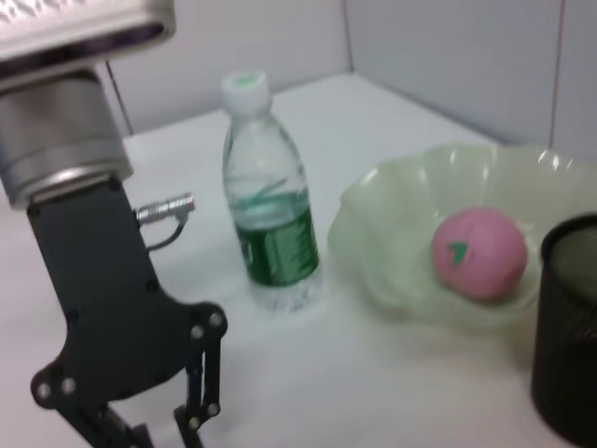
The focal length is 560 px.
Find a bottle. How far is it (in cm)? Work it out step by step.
Location: (266, 190)
Edges: (243, 72), (290, 310)
Apparent size = √((290 - 243)² + (310 - 72)²) = 243 px
Physical size ≈ 18.1 cm
Depth = focal length × physical size / apparent size = 560 × 18.1 / 243 = 41.7 cm
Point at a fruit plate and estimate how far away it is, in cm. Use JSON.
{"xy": [390, 215], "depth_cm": 48.6}
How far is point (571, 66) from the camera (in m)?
0.506
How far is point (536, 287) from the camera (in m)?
0.419
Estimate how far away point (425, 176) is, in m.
0.502
